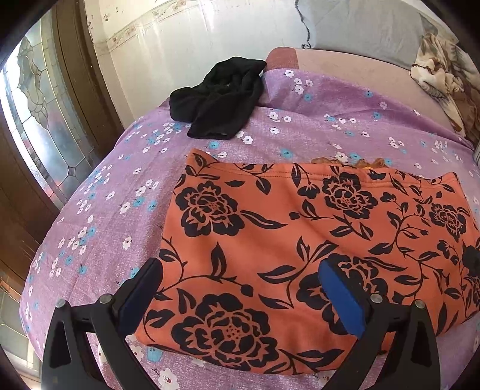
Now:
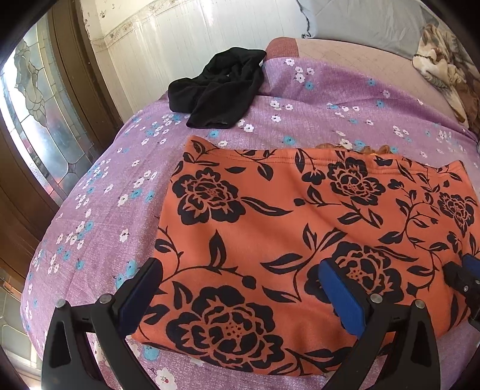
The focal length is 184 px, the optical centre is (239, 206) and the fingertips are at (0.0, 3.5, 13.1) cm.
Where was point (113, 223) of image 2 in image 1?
[116, 230]
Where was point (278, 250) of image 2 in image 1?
[274, 261]
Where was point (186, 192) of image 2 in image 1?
[189, 205]
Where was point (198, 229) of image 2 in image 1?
[201, 241]
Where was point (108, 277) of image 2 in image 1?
[112, 282]
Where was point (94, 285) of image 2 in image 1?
[97, 290]
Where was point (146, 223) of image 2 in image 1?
[149, 231]
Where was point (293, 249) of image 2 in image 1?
[287, 260]
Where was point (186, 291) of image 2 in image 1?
[190, 298]
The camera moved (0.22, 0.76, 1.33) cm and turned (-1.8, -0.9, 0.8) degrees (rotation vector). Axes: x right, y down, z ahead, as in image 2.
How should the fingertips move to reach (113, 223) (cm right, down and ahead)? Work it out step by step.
Same point in image 1: (116, 230)
Lens distortion: too large to triangulate
Estimated depth: about 23.7 cm
Right of the camera: about -19.5 cm
Down from the camera: about 2.6 cm
From the fingertips = (right, down, depth) - fingertips = (-19.5, 2.6, 23.7) - (0.0, 3.5, 13.1) = (-19.5, -0.9, 10.6) cm
Between the fingers? no
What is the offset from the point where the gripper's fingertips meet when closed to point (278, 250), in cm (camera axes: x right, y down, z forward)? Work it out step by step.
Same point in image 1: (274, 261)
Lens distortion: small
Corrected for the turn = (274, 261) rotated by (1.8, 0.9, -0.8) degrees = (277, 254)
Shift in y = 254 - 250 = 4 px, too small to triangulate
Estimated depth: about 13.7 cm
Right of the camera: about 3.1 cm
Down from the camera: about 3.4 cm
From the fingertips = (right, down, depth) - fingertips = (3.1, 3.4, 13.7) - (0.0, 3.5, 13.1) = (3.1, -0.1, 0.6) cm
Between the fingers? maybe
